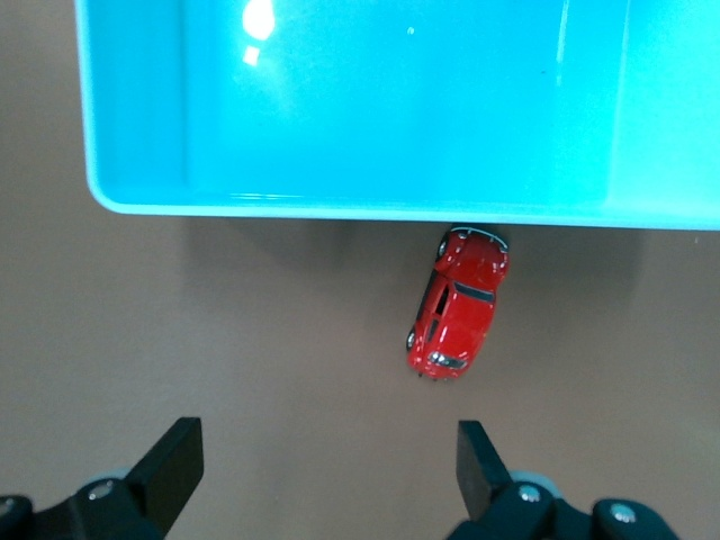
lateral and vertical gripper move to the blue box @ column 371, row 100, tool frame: Right: 0.7in / up: 5.9in
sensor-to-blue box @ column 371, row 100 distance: 10.3in
